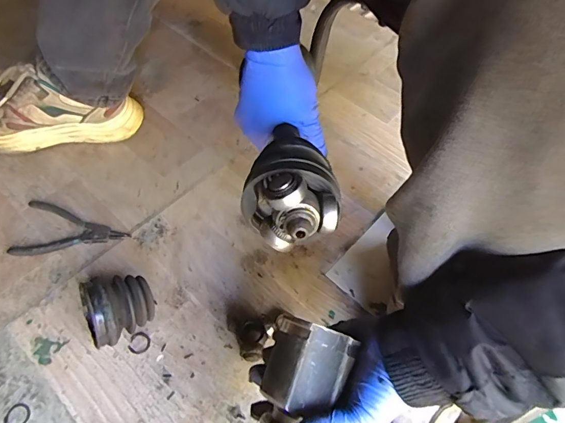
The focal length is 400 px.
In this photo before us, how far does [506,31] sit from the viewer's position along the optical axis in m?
0.160

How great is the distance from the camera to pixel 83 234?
0.574 m

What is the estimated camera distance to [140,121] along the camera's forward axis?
0.693m

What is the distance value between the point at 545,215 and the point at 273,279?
0.405 meters

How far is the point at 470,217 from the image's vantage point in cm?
25.5

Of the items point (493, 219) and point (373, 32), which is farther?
point (373, 32)

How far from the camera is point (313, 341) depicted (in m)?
0.338

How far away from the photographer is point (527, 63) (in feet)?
0.528

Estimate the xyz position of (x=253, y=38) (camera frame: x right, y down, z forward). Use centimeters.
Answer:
(-2.9, -16.6, 38.1)

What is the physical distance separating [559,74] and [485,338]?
7.48 inches

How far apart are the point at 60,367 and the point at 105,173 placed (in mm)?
319

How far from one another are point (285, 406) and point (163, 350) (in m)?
0.233

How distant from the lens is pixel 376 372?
33.0 centimetres

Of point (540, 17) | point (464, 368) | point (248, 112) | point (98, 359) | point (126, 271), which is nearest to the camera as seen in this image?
point (540, 17)

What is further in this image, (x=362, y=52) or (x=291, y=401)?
(x=362, y=52)

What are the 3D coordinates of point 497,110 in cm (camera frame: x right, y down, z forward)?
(9.2, -4.4, 18.1)

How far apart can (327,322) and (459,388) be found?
0.266 m

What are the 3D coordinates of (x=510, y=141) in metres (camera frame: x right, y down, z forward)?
(0.102, -0.032, 0.190)

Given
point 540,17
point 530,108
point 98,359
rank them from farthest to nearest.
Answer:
point 98,359 → point 530,108 → point 540,17

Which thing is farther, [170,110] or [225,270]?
[170,110]

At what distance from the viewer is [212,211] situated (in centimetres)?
63.8

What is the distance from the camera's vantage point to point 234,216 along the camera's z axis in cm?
64.2

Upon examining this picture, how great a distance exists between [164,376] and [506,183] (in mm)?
436
